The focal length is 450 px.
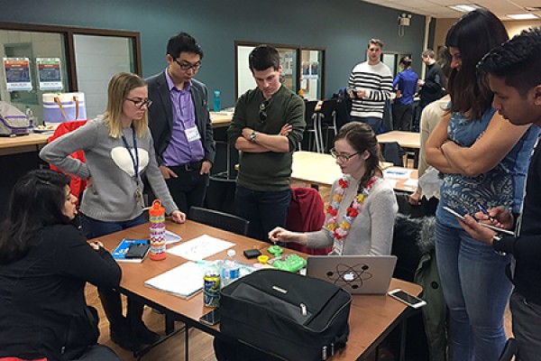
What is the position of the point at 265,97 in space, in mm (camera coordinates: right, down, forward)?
(-28, -471, 2586)

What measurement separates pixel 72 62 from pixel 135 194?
9.52 feet

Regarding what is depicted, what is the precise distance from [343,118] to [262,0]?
2170mm

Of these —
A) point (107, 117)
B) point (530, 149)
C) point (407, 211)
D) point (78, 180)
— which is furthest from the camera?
point (78, 180)

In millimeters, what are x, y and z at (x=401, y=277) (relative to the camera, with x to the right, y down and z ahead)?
(658, 486, 2270)

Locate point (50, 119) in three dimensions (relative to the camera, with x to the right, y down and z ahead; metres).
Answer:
(-1.97, -0.55, 4.06)

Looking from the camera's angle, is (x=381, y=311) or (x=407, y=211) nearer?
(x=381, y=311)

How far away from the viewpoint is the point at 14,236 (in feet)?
4.80

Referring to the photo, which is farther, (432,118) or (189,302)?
(432,118)

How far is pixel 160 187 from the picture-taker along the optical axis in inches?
95.1

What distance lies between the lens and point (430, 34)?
12.1 meters

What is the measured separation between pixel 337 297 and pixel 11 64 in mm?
4143

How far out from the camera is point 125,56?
17.3 ft

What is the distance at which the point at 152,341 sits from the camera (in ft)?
8.23

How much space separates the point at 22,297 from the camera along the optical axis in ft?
4.79

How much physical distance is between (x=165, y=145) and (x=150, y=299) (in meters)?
1.27

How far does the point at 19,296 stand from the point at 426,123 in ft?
6.60

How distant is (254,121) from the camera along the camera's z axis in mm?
2600

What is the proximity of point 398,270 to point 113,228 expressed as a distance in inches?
56.8

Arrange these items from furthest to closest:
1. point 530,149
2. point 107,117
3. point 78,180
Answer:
point 78,180, point 107,117, point 530,149

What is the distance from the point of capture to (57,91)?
15.0ft

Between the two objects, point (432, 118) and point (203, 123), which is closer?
point (432, 118)

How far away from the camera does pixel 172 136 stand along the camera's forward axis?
107 inches
